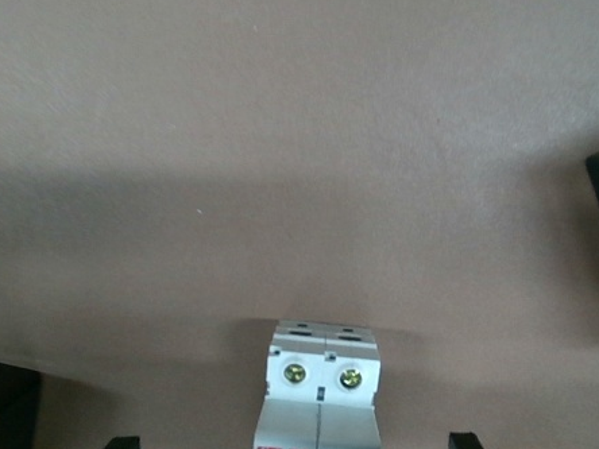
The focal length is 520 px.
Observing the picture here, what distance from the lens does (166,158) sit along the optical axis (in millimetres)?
196

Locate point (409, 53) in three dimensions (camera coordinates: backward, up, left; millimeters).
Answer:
(-186, 61, -39)

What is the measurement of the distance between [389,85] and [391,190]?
0.123ft

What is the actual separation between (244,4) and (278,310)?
0.111 meters

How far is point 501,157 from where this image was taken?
187 millimetres

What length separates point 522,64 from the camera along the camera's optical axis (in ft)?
0.602

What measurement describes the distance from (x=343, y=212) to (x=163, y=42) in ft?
0.289

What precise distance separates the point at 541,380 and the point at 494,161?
0.088 m

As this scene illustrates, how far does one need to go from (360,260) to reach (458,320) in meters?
0.044

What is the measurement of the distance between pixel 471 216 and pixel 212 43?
0.112 metres

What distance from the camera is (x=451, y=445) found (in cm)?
13.8

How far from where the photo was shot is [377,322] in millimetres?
197

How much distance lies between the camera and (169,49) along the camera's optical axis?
7.55 inches

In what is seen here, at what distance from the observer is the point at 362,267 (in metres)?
0.195

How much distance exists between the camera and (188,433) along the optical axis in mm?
206

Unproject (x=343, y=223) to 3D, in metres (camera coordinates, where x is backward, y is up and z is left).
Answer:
(-0.194, 0.000, -0.016)

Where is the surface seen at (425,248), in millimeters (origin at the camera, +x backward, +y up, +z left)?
(-193, -9, -47)

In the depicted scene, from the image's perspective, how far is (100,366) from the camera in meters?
0.206
